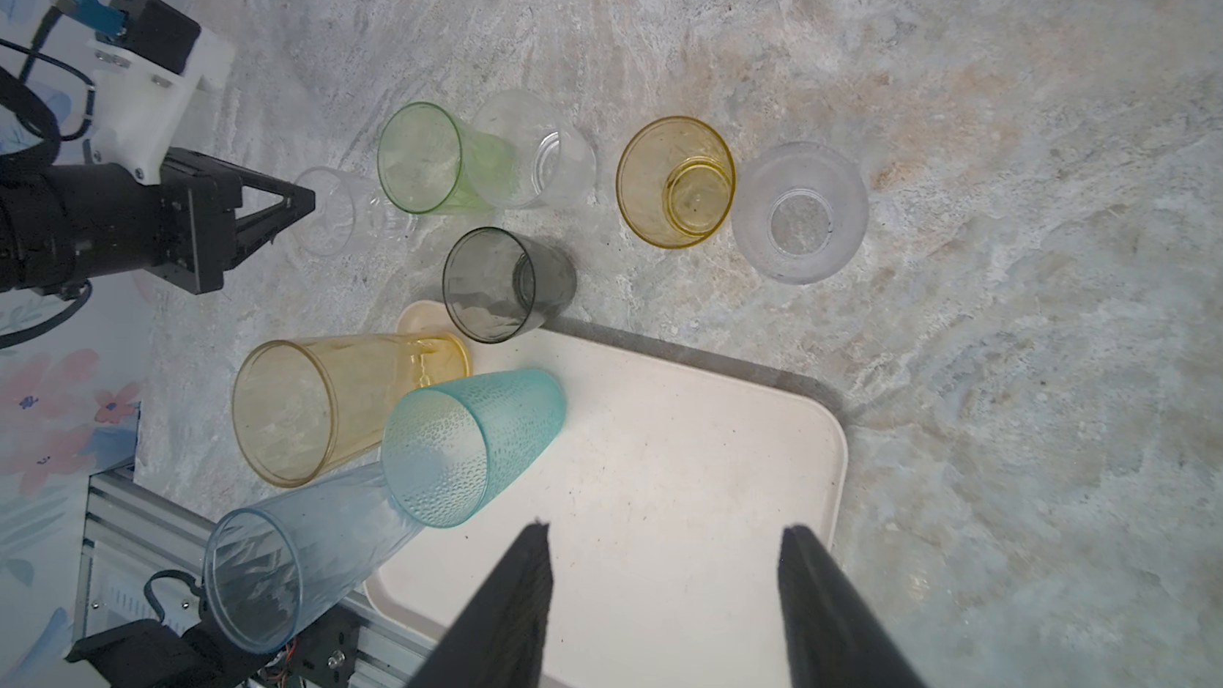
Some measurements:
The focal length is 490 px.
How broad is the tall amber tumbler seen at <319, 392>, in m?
0.073 metres
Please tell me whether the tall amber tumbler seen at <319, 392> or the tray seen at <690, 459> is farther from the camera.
the tray
